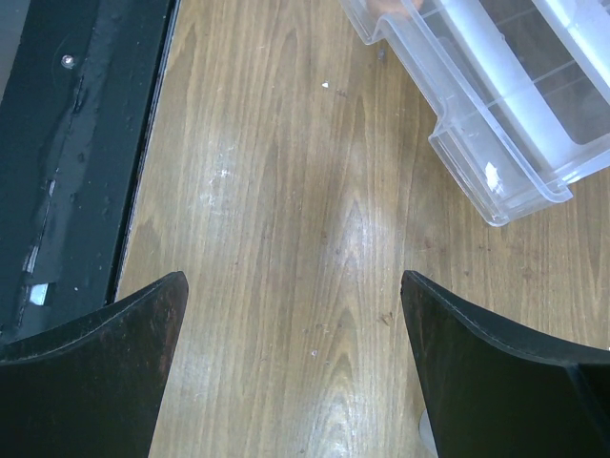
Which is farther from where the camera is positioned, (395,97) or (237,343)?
(395,97)

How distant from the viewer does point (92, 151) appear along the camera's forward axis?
0.320 m

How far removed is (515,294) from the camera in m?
0.308

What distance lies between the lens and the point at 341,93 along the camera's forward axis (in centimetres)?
34.0

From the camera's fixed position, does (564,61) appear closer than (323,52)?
Yes

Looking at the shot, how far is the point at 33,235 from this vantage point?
11.95 inches

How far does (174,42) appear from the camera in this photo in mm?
345

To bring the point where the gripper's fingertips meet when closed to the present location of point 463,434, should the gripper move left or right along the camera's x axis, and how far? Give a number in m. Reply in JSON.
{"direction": "right", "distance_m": 0.044}

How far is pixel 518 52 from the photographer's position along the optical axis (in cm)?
26.9

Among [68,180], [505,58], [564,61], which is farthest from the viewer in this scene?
[68,180]

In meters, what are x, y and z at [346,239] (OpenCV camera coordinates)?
(0.032, 0.007, 0.313)

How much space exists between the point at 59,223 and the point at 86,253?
3.5 cm

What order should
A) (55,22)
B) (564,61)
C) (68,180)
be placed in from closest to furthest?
(564,61), (68,180), (55,22)

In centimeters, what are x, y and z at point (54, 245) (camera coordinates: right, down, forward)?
(-20.7, 1.2, 30.3)

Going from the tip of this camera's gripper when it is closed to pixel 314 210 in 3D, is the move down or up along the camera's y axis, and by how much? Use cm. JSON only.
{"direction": "up", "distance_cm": 3.7}

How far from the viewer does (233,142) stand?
0.327m

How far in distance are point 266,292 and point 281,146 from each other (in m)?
0.126

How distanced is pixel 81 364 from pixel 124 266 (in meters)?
0.243

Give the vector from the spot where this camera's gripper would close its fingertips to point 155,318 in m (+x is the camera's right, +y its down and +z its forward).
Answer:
(-0.042, 0.008, -0.030)

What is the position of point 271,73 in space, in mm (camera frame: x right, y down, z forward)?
(-33, -144, 341)

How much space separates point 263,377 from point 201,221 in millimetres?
134

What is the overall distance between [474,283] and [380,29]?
21.2cm

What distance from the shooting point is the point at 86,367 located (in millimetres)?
82

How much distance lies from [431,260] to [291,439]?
0.178 meters

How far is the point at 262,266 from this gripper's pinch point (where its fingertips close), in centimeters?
16.0

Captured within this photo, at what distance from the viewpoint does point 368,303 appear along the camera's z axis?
11.92 inches

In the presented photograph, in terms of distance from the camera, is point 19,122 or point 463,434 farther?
point 19,122
